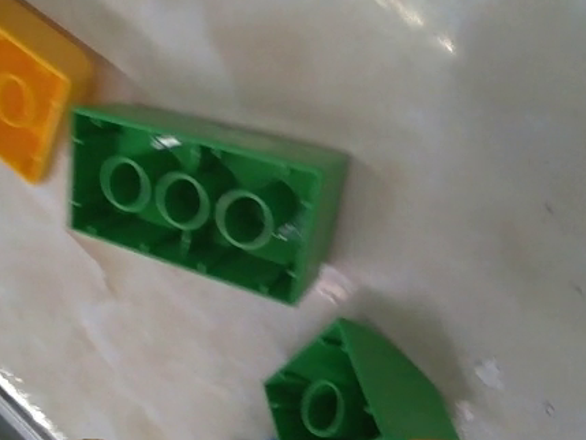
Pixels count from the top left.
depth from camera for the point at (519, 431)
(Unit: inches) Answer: The camera is 5.2 in from the point at (519, 431).
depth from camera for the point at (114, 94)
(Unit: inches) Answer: The camera is 5.8 in from the point at (114, 94).
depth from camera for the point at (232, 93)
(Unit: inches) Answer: The camera is 5.3 in from the point at (232, 93).
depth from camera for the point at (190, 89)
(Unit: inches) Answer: The camera is 5.5 in from the point at (190, 89).
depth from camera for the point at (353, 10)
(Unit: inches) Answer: The camera is 4.8 in from the point at (353, 10).
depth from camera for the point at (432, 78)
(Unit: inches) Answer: The camera is 4.7 in from the point at (432, 78).
